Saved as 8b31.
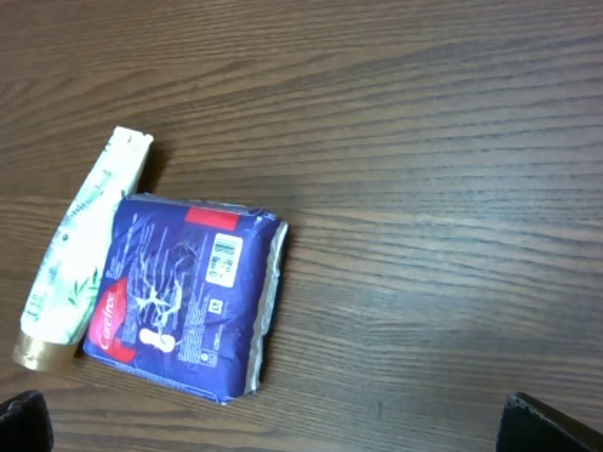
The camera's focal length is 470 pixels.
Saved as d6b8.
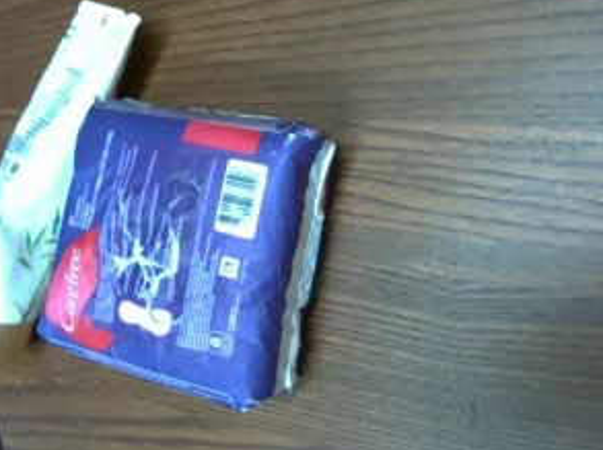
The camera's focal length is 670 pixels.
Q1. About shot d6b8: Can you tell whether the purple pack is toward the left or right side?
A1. left

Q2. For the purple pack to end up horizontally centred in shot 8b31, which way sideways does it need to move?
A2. right

